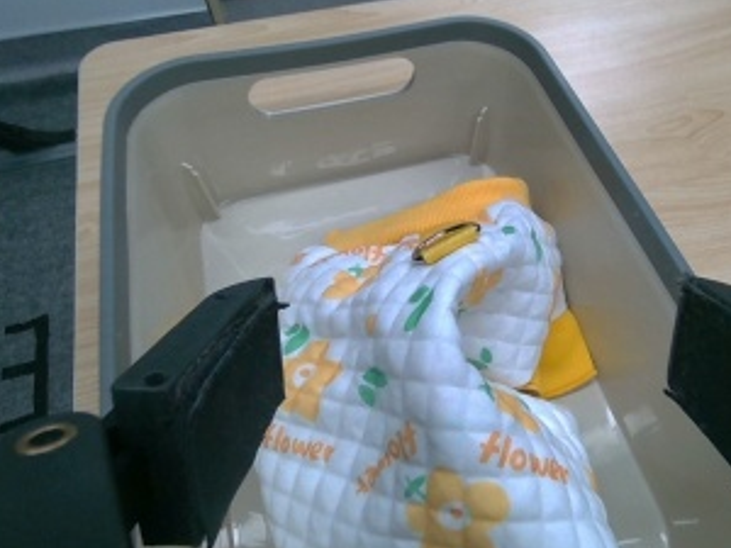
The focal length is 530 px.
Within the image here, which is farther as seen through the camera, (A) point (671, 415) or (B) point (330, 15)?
(B) point (330, 15)

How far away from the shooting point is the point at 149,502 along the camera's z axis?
0.227 feet

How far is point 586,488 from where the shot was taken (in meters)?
0.149

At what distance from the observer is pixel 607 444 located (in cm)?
22.7

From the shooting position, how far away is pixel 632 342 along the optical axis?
20.7cm

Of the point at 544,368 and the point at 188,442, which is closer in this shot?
the point at 188,442

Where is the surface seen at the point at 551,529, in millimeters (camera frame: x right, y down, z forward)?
(49, 67, 133)

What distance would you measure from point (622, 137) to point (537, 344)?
19.2cm

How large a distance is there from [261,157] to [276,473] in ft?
0.558

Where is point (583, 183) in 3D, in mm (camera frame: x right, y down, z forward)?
(95, -39, 221)

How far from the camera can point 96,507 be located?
0.172 ft

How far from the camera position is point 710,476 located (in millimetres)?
175

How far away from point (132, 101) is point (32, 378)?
0.844 metres

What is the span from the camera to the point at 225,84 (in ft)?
0.827

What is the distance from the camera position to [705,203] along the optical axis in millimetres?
297

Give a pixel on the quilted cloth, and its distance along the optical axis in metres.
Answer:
(417, 398), 0.144 metres

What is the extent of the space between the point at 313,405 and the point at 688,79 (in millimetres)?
355

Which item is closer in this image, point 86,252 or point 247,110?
point 247,110
